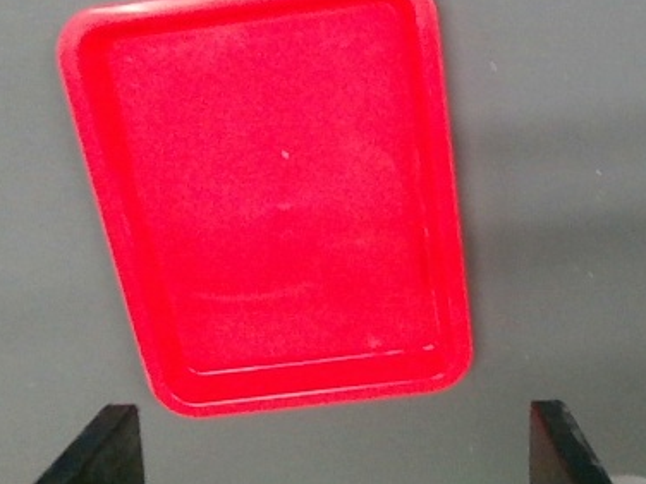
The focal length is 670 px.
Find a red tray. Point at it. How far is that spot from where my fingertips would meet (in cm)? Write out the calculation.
Where the fingertips would meet: at (338, 446), depth ≈ 16.4 cm
Red tray: at (265, 134), depth ≈ 50.2 cm
Ahead = object depth − fingertip depth = 50.2 − 16.4 = 33.8 cm
Right of the fingertips ≈ -7.6 cm
Down from the fingertips ≈ -10.7 cm
Straight-line distance = √(ahead² + right² + down²) = √(33.8² + (-7.6)² + (-10.7)²) = 36.3 cm
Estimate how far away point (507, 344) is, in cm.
55.7
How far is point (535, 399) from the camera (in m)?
0.57
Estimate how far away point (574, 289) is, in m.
0.54
